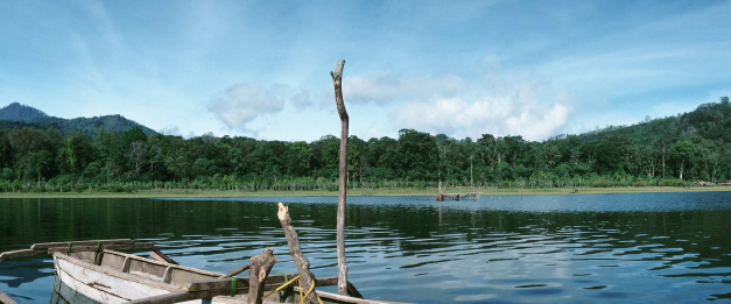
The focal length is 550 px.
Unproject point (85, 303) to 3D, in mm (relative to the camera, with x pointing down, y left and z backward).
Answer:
(3035, 5607, -10377)

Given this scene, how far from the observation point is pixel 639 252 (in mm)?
19575

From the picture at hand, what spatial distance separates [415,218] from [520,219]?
6521 millimetres

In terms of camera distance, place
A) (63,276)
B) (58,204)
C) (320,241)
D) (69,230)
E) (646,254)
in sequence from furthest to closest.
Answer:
(58,204) → (69,230) → (320,241) → (646,254) → (63,276)

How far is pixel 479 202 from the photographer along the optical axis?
60028 mm

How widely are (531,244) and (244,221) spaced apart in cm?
1732

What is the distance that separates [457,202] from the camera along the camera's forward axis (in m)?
59.1

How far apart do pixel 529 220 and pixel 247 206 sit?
26.0m

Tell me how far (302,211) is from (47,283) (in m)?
30.0

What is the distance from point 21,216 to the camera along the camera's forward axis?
121 feet

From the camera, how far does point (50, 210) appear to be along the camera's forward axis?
44383 millimetres

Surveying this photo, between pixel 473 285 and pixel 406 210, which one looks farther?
pixel 406 210

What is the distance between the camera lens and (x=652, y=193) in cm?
7884

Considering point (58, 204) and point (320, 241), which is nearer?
point (320, 241)

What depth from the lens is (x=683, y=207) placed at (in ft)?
150

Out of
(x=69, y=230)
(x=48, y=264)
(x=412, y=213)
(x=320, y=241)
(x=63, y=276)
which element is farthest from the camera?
(x=412, y=213)

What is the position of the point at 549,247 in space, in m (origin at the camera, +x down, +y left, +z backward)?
(3.63, -6.82, -21.20)

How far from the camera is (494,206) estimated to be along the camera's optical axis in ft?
167

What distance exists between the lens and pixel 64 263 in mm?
11303

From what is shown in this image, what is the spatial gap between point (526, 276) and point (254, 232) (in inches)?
600

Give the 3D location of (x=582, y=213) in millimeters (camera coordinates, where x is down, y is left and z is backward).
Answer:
(4445, -15092, -40198)

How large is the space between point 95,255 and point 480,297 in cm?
935

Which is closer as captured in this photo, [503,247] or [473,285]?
[473,285]
